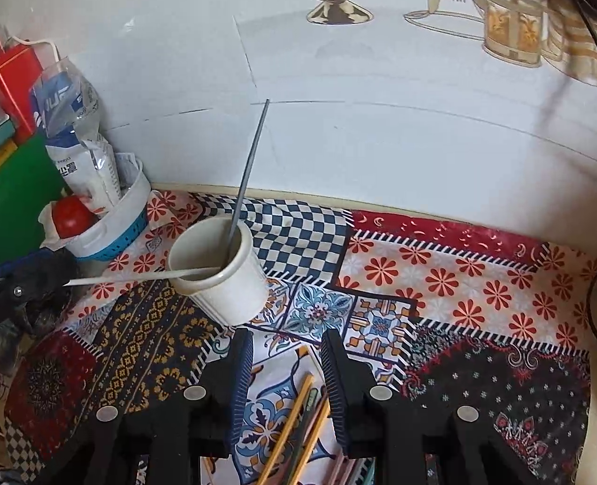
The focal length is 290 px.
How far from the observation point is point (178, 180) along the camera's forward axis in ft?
1.484

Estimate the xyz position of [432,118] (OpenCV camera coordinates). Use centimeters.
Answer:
(12.5, -11.7, 23.2)

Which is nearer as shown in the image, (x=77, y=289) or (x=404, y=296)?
(x=404, y=296)

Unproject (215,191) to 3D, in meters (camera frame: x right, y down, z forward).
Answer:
(-0.124, -0.077, 0.419)

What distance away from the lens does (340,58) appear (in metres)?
0.223

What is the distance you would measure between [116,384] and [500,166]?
0.505 meters

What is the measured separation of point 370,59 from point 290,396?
0.322 m

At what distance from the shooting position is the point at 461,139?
234mm

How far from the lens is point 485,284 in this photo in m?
0.291

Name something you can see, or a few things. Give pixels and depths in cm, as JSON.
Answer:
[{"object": "patterned tablecloth", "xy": [481, 295], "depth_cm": 28.2}]

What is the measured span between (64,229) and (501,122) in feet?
1.833

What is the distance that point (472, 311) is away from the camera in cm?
27.5

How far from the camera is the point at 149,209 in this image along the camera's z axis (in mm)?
403

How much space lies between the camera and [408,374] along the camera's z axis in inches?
9.83

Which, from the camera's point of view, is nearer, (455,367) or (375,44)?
(375,44)

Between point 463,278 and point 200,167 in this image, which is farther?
point 200,167

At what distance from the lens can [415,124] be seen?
246 millimetres

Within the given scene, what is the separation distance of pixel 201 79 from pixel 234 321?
28.1 centimetres
